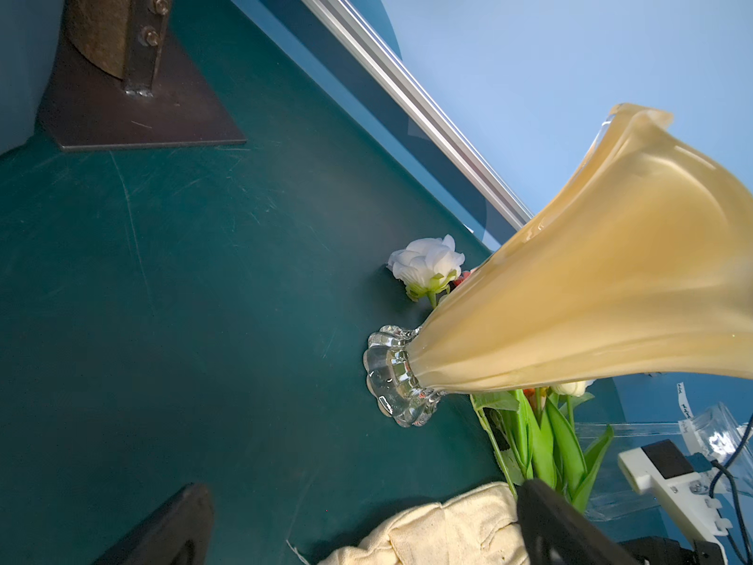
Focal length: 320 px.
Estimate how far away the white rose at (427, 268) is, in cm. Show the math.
Real size ≈ 5.9 cm
Endpoints: (405, 285), (455, 249)
Size in the image = √((455 − 405)² + (285 − 249)²) = 62 px
Depth = focal length × real size ÷ size in the image = 320 × 5.9 ÷ 62 = 30.5 cm
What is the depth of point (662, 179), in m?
0.121
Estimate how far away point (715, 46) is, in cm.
38.0
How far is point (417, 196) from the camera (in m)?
0.447
